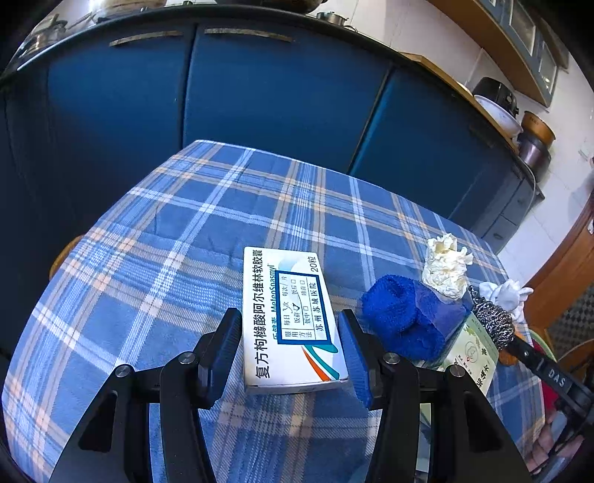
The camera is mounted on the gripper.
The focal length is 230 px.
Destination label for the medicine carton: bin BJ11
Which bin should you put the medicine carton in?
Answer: The medicine carton should go in bin BJ11.
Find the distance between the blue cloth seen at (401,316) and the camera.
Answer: 5.3 in
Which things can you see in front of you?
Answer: A white box with Chinese text, a blue cloth, crumpled white items, a pale green box, a plaid tablecloth, blue cabinets, pots and bowls
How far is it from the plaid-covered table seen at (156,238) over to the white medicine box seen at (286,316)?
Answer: 4.8 in
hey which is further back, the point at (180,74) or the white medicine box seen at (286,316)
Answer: the point at (180,74)
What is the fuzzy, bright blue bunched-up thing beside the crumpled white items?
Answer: A blue cloth
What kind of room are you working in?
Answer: You are in what looks like a kitchen, with cabinets and cookware along the counter.
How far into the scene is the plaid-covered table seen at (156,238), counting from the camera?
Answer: 6.3 in
